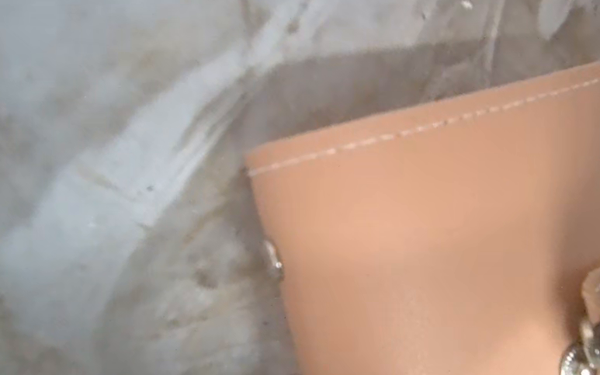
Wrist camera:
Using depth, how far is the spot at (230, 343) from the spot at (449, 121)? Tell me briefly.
distance from the spot at (230, 343) to the spot at (449, 121) is roughly 49 millimetres
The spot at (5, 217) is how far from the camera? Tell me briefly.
The spot at (5, 217) lies at roughly 85 millimetres from the camera.
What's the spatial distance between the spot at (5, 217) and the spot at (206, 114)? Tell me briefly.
The spot at (5, 217) and the spot at (206, 114) are 31 millimetres apart.
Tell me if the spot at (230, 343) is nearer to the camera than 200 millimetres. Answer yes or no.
yes
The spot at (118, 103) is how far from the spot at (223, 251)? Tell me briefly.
As the crow flies, the spot at (223, 251) to the spot at (118, 103) is 26 millimetres.
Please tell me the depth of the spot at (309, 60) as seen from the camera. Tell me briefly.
The z-distance from the camera to the spot at (309, 60) is 97 millimetres.
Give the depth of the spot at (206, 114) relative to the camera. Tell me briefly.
The z-distance from the camera to the spot at (206, 114) is 92 millimetres.
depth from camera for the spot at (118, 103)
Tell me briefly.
Along the camera's viewing axis, the spot at (118, 103) is 89 millimetres out.
